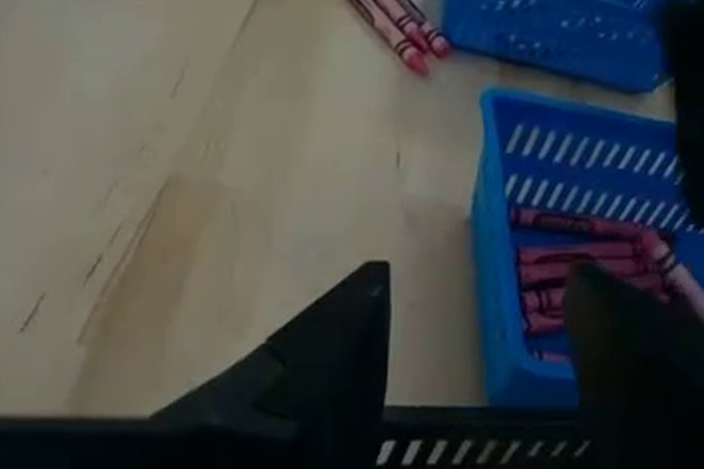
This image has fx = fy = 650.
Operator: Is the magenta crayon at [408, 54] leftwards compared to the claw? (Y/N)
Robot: Y
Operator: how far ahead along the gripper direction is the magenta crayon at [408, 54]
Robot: about 9.3 inches
